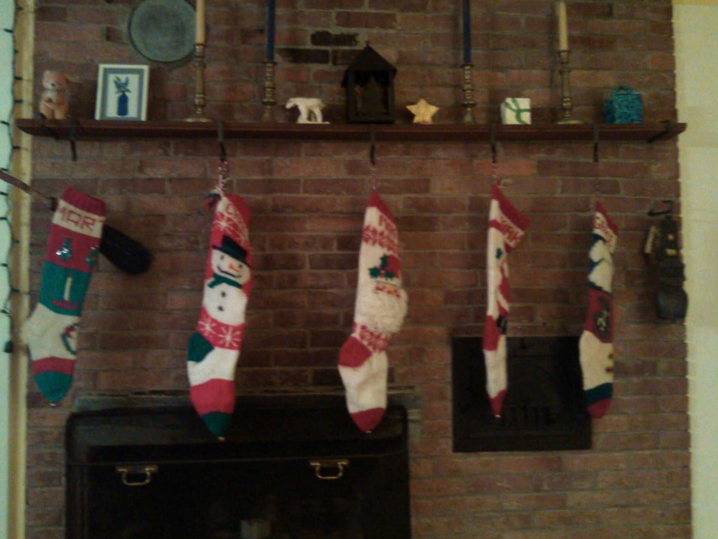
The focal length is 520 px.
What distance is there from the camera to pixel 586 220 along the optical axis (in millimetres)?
1767

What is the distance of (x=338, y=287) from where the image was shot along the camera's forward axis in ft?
5.58

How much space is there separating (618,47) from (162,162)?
160 cm

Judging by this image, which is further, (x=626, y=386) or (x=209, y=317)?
(x=626, y=386)

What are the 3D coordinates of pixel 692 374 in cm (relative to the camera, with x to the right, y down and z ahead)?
(115, 36, 178)

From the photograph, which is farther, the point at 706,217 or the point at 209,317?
the point at 706,217

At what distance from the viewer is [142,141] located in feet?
5.54

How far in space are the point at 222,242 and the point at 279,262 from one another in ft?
0.92

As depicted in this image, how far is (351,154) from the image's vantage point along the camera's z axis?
173cm

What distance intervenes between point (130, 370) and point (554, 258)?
143 centimetres

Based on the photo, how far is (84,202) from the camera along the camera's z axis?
4.92 ft

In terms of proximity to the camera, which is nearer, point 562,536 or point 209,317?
point 209,317

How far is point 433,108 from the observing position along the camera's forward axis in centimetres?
170

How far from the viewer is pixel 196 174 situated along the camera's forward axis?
1695 mm

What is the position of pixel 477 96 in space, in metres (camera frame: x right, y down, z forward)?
(0.41, -0.59, 1.78)

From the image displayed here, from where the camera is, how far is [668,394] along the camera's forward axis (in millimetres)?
1751

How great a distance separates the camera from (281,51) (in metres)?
1.74

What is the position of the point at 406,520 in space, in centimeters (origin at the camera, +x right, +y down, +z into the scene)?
(14, 74, 152)

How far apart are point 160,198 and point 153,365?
21.0 inches

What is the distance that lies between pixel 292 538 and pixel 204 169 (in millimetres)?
1186

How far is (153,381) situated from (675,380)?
1730mm
